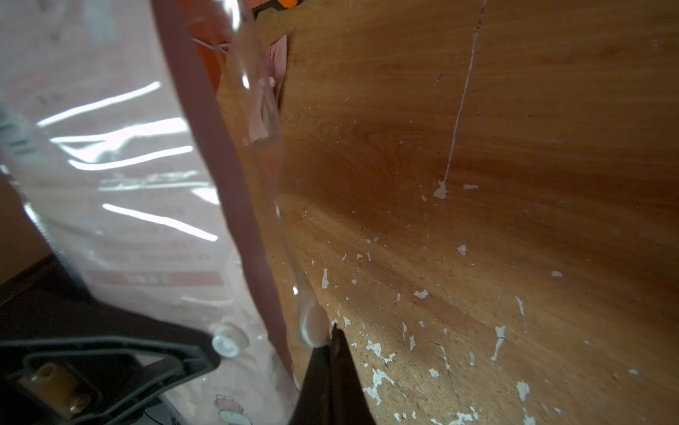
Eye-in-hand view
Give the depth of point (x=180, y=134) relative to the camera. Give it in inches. The camera is 2.1 in from point (x=180, y=134).
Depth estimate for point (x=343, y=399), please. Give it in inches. The depth is 2.6 in.
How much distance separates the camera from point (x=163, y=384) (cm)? Roughly 10.2 cm from the viewpoint.
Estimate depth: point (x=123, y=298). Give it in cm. 8.8 cm.
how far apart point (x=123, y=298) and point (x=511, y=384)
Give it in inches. Just about 8.1 in.
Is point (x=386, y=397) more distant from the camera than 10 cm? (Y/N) Y
